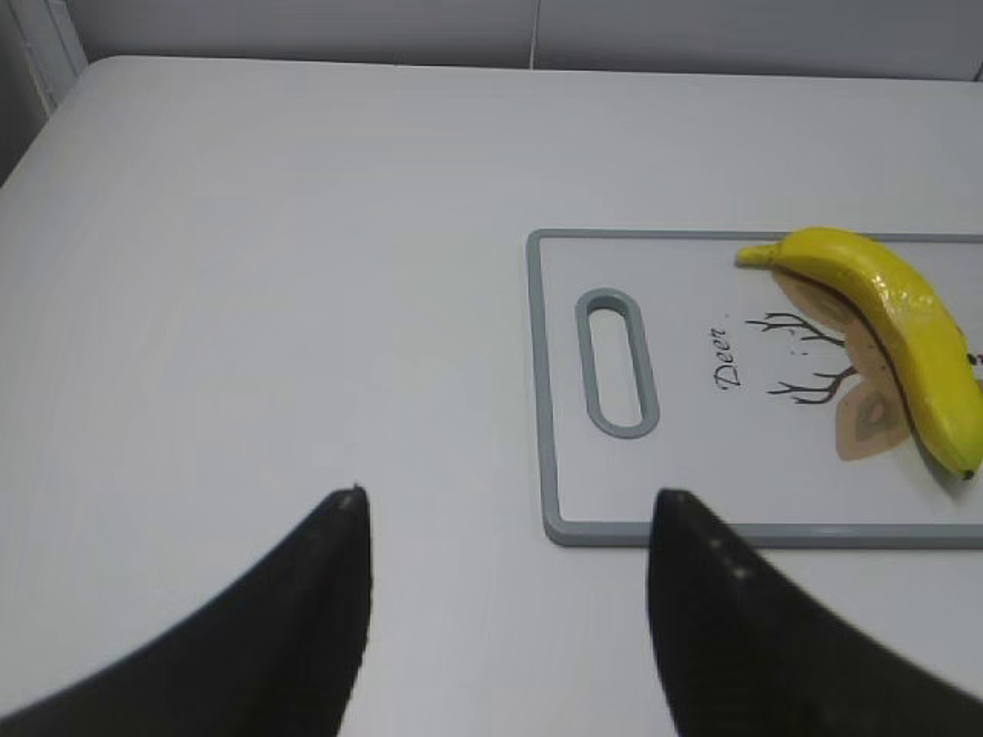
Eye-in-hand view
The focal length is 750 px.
The axial distance from the jaws to the banana near (x=899, y=330) is 12 inches.
The banana near (x=899, y=330) lies to the gripper's right.
